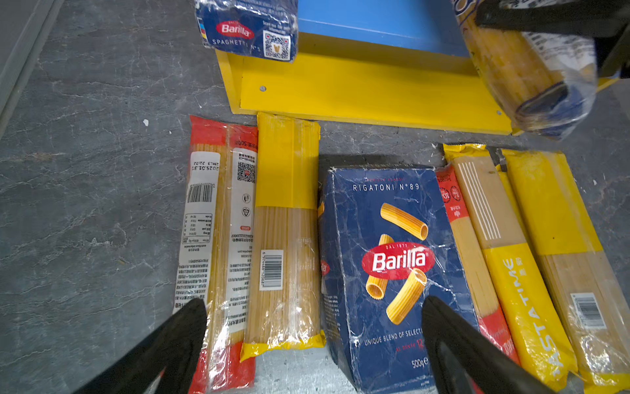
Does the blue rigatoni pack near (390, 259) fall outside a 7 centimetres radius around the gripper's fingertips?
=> Yep.
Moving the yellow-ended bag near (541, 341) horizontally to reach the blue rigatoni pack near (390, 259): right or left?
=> Left.
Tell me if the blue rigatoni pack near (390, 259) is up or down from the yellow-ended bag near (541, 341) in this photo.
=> Up.
